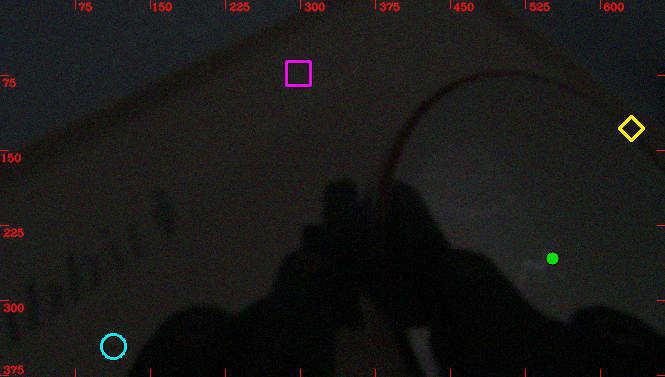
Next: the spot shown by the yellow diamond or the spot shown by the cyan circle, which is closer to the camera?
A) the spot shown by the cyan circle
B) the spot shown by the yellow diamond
A
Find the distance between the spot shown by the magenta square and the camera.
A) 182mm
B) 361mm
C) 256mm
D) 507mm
A
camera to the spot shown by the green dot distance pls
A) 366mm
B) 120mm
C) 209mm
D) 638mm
B
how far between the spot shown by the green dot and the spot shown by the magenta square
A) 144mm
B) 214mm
A
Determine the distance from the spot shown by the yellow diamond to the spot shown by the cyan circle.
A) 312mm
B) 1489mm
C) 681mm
A
